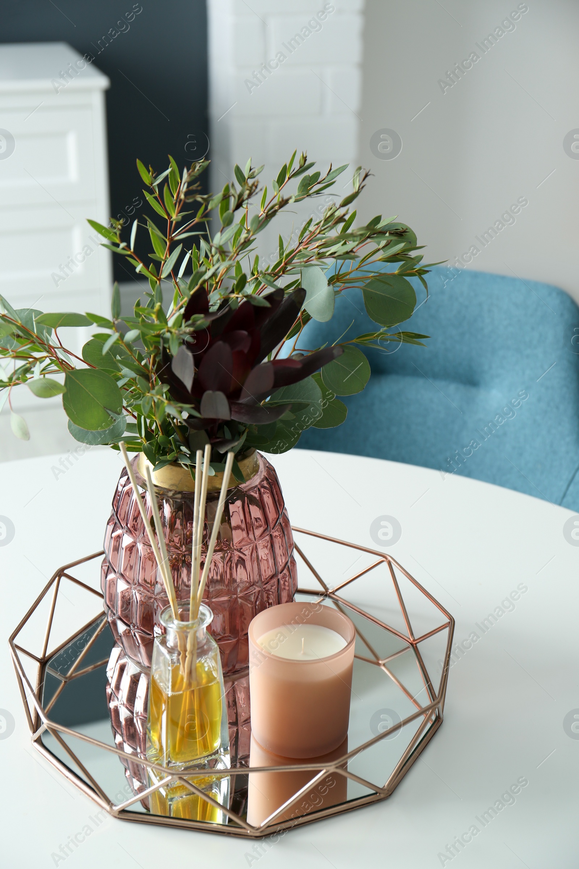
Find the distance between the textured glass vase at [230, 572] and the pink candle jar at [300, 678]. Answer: Somewhere around 9.8 cm.
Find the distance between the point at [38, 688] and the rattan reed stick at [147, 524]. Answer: Somewhere around 20.9 cm.
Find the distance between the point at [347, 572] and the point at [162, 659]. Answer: Somewhere around 31.0 cm.
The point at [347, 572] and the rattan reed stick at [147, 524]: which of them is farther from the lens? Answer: The point at [347, 572], I'd say.
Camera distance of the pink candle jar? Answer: The camera is 87.2 cm from the pink candle jar.
